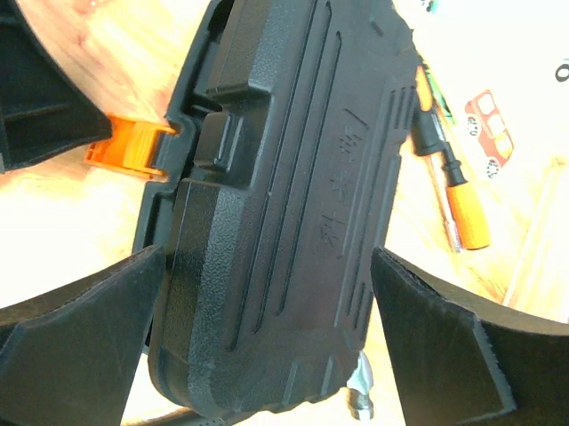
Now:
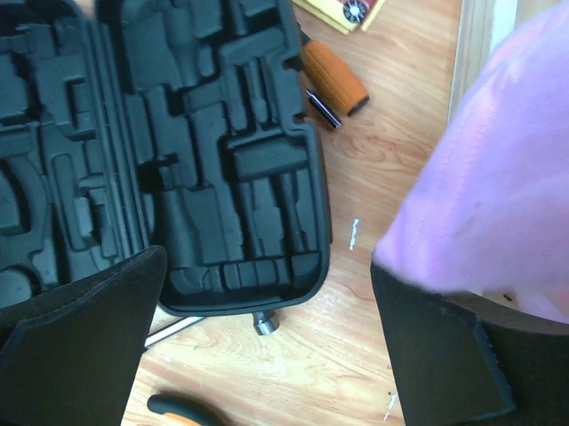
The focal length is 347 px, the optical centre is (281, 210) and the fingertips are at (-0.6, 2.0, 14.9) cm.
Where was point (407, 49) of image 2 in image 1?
[507, 211]
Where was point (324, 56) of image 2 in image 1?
[471, 201]
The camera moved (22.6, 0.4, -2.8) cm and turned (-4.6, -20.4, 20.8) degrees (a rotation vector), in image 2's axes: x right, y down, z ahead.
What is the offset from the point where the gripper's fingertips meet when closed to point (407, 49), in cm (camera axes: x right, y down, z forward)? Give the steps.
Same point in image 1: (507, 211)
Lens distortion: small
Corrected for the turn = (507, 211) rotated by (4.6, 20.4, -20.8) degrees = (723, 35)
Shift in x = 723 − 407 = 316 px
Pixels from centre = 723 − 281 = 442 px
Depth = (focal length × move right − pixels from centre × move ahead) / shift = (347 × 22.6 − 442 × (-2.8)) / 316 = (7842.2 − (-1237.6)) / 316 = 9079.8 / 316 = 28.7 cm
Right of the camera ≈ 10.5 cm
Down from the camera ≈ -13.5 cm
Offset = (right, down, depth) − fingertips = (10.5, -13.5, 28.7) − (-0.6, 2.0, 14.9) = (11.1, -15.5, 13.8) cm
Would closing now pinch that exact spot? no
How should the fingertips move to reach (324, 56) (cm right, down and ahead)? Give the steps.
Same point in image 1: (471, 201)
Lens distortion: small
Corrected for the turn = (471, 201) rotated by (4.6, 20.4, -20.8) degrees = (654, 48)
Shift in x = 654 − 324 = 330 px
Pixels from centre = 654 − 281 = 373 px
Depth = (focal length × move right − pixels from centre × move ahead) / shift = (347 × 22.6 − 373 × (-2.8)) / 330 = (7842.2 − (-1044.4)) / 330 = 8886.6 / 330 = 26.9 cm
Right of the camera ≈ 3.4 cm
Down from the camera ≈ -12.1 cm
Offset = (right, down, depth) − fingertips = (3.4, -12.1, 26.9) − (-0.6, 2.0, 14.9) = (4.0, -14.1, 12.0) cm
Would closing now pinch that exact spot? no
